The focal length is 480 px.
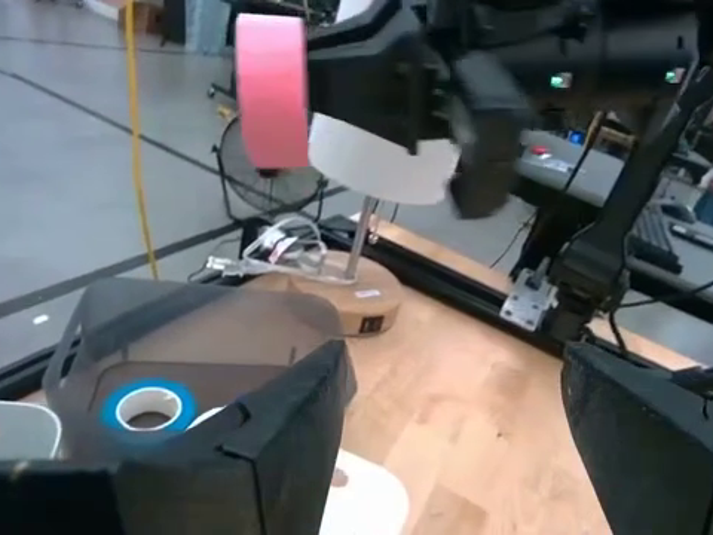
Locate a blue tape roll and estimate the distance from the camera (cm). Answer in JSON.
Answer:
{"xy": [150, 409], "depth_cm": 37.8}

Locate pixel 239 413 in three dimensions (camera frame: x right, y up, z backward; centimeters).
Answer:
(-1.7, -2.2, -7.3)

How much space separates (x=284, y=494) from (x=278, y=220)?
60.0cm

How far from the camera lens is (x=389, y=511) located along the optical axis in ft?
0.94

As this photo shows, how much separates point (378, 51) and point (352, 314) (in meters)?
0.36

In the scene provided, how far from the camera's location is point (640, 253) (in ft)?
2.79

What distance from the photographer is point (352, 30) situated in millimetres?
225

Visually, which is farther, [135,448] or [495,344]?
[495,344]

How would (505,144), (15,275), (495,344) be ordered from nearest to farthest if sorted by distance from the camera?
(505,144), (495,344), (15,275)

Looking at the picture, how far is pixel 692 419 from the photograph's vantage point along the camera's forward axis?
6.3 cm

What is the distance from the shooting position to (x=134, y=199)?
2681 millimetres

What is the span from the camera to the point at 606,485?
81 mm

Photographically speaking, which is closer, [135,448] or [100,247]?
[135,448]

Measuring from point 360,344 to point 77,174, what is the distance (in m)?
2.77

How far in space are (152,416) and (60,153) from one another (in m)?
3.11

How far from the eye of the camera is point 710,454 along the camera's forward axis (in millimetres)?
56

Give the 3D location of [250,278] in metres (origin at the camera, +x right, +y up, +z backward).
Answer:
(-0.125, -0.013, -0.594)

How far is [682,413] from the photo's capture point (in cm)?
6.5
